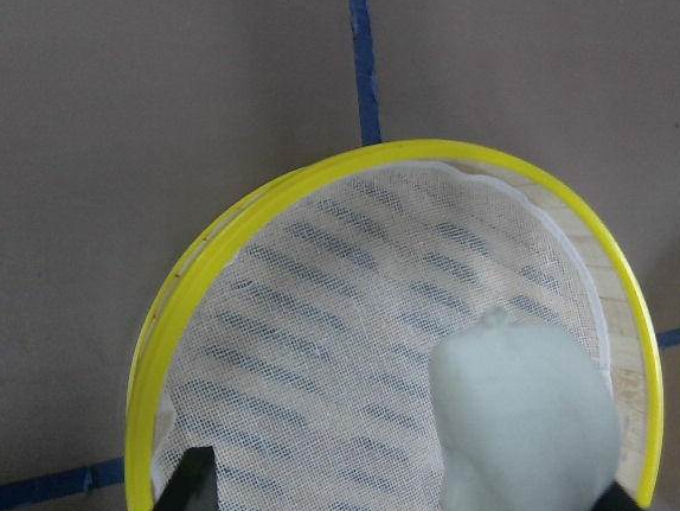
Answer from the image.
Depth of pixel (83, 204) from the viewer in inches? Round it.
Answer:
8 inches
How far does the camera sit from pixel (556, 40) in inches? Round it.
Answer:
12 inches
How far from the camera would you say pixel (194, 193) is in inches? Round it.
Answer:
9 inches
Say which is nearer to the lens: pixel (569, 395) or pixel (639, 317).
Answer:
Pixel (569, 395)
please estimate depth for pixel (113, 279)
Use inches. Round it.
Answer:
9 inches
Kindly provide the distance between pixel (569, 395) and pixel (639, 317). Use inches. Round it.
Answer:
4 inches
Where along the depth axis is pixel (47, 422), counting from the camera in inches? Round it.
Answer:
8 inches
